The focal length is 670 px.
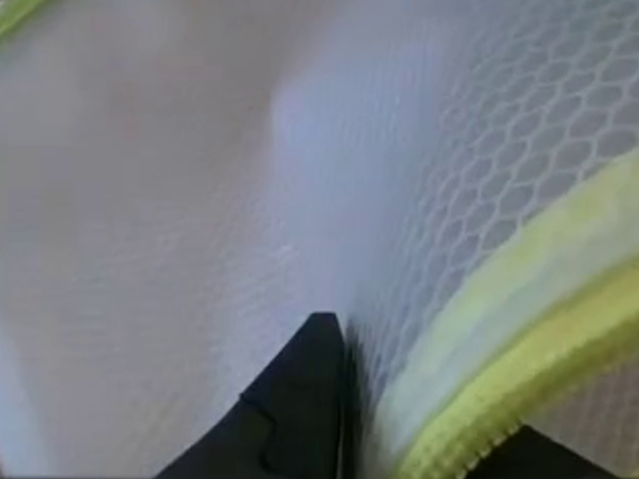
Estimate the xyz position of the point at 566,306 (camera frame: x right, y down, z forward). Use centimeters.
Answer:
(2.8, 0.7, 7.6)

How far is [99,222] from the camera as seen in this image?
0.647 ft

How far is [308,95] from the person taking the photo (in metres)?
0.189

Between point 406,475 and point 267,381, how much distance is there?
0.063ft

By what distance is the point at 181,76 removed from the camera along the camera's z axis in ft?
0.653

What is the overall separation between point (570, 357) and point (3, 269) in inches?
7.06

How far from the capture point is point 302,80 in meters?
0.191

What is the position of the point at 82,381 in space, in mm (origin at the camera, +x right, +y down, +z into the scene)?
(-69, 42, 190)

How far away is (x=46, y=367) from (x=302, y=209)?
0.090m

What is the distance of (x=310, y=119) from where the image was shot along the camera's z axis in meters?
0.187

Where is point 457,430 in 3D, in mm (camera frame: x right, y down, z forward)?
(14, 19, 67)

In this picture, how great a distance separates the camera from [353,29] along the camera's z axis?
189 millimetres

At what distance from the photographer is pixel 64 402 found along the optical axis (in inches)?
7.48

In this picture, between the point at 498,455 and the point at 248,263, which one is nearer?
the point at 498,455

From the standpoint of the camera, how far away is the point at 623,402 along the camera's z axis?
0.537 feet

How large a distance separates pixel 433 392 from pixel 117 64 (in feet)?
0.545

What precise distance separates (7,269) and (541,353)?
17.6 centimetres

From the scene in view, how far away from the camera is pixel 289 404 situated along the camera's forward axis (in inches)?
2.84

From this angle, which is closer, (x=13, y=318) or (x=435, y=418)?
(x=435, y=418)

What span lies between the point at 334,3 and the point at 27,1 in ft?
0.344
